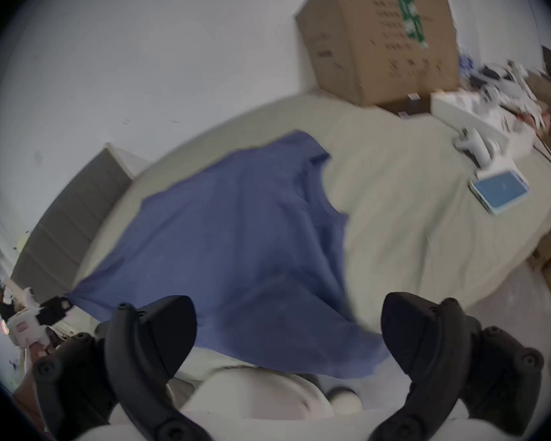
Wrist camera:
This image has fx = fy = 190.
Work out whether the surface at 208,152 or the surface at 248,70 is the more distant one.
surface at 248,70
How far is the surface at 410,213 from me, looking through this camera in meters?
0.219
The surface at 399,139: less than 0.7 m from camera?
yes
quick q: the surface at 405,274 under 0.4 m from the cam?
yes
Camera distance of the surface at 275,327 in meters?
0.155
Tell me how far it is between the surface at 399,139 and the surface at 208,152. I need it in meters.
0.689
